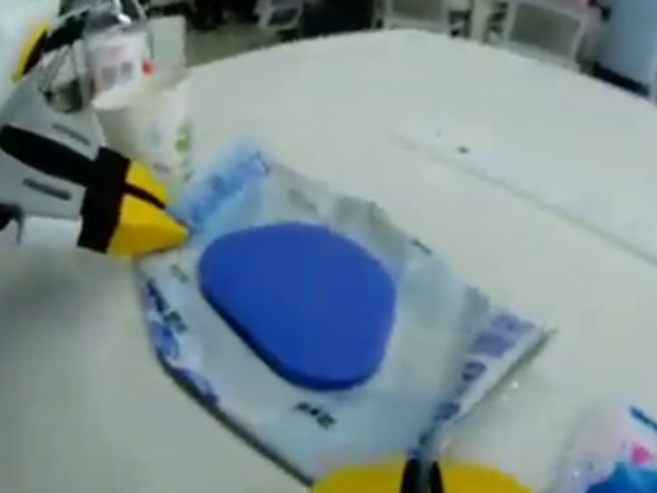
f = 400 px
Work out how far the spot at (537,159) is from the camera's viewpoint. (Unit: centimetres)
30.8cm

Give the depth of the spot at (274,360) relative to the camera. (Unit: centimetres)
15.5cm

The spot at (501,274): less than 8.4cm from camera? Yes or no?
no

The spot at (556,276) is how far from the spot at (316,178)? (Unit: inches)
6.7in

